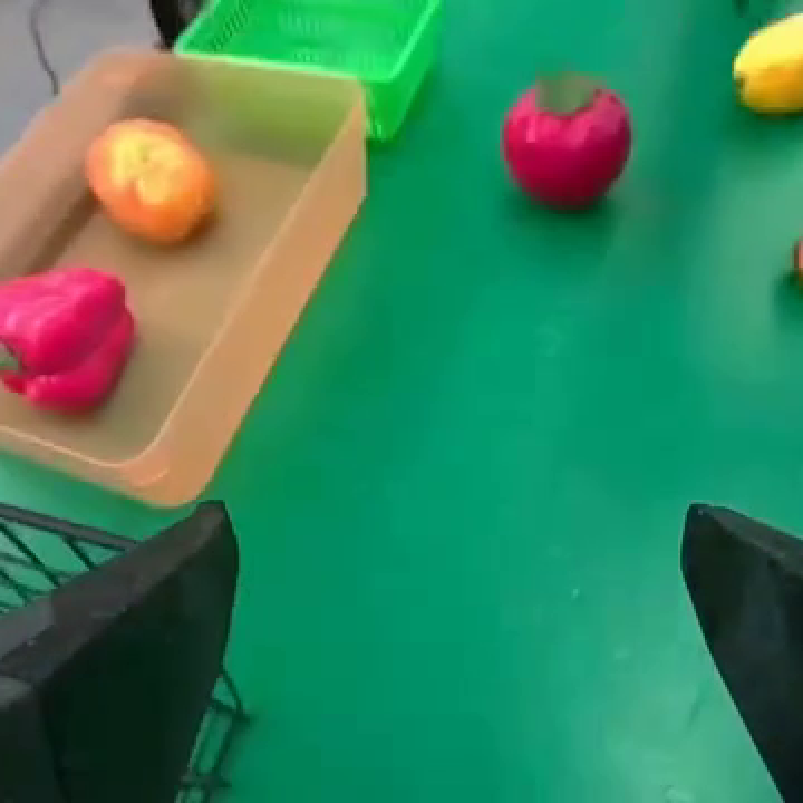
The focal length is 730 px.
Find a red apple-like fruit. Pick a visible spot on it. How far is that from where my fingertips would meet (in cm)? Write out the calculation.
Where the fingertips would meet: at (465, 534), depth ≈ 11.0 cm
Red apple-like fruit: at (565, 137), depth ≈ 37.5 cm
Forward = object depth - fingertip depth = 37.5 - 11.0 = 26.5 cm
Right of the fingertips ≈ 7.7 cm
Down from the fingertips ≈ -16.0 cm
Distance = √(forward² + right² + down²) = √(26.5² + 7.7² + (-16.0)²) = 31.9 cm
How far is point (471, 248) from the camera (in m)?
0.415
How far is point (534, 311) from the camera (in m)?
0.388
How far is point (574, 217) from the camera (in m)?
0.418
